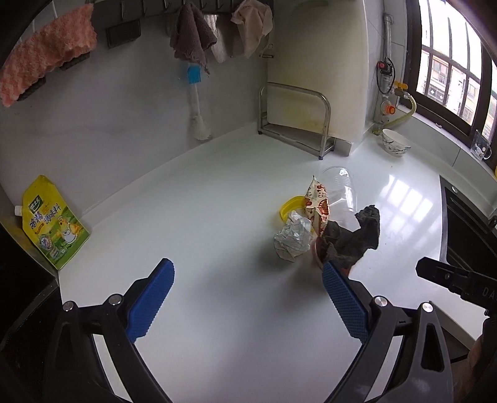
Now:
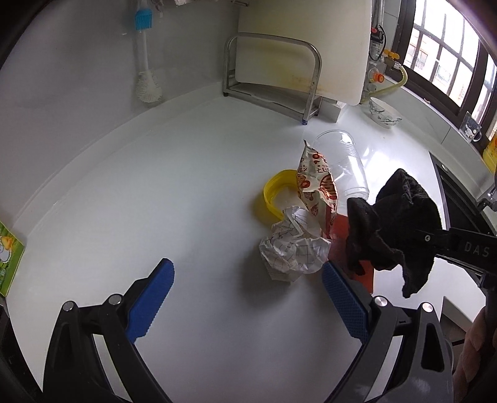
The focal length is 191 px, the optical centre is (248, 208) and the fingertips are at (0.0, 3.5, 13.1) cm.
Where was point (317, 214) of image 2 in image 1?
[313, 222]
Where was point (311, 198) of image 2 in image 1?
[311, 212]
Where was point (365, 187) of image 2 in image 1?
[355, 208]
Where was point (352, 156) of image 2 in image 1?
[347, 186]
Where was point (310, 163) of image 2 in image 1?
[314, 191]
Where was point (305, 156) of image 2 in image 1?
[312, 186]
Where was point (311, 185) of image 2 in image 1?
[312, 204]
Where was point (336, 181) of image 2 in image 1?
[332, 204]
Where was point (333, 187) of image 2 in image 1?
[327, 207]
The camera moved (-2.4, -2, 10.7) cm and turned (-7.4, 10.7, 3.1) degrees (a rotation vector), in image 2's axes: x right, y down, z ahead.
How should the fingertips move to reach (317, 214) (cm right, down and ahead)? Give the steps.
Same point in image 1: (313, 222)
Lens distortion: small
Corrected for the turn = (313, 222) rotated by (7.4, -10.7, -3.1) degrees = (275, 195)
Disparity in x = 275 - 317 = -42 px
Pixels from centre = 275 - 248 = 27 px
Depth = (focal length · move right - pixels from centre · move ahead) / disparity = (191 · (-2.4) - 27 · 10.7) / (-42) = (-458.4 - 288.9) / (-42) = -747.3 / (-42) = 17.8 cm
Right of the camera ≈ 6.8 cm
Down from the camera ≈ 0.6 cm
From the fingertips = (right, down, depth) - fingertips = (6.8, 0.6, 17.8) - (0.0, 3.5, 13.1) = (6.8, -2.9, 4.7) cm
Between the fingers? no
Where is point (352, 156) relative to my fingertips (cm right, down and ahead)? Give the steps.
Same point in image 1: (347, 186)
Lens distortion: large, but it has little effect on this depth
Corrected for the turn = (347, 186) rotated by (7.4, -10.7, -3.1) degrees = (305, 159)
Disparity in x = 305 - 352 = -47 px
Pixels from centre = 305 - 248 = 57 px
Depth = (focal length · move right - pixels from centre · move ahead) / disparity = (191 · (-2.4) - 57 · 10.7) / (-47) = (-458.4 - 609.9) / (-47) = -1068.3 / (-47) = 22.7 cm
Right of the camera ≈ 14.2 cm
Down from the camera ≈ -7.1 cm
From the fingertips = (right, down, depth) - fingertips = (14.2, -7.1, 22.7) - (0.0, 3.5, 13.1) = (14.2, -10.6, 9.6) cm
Between the fingers? no
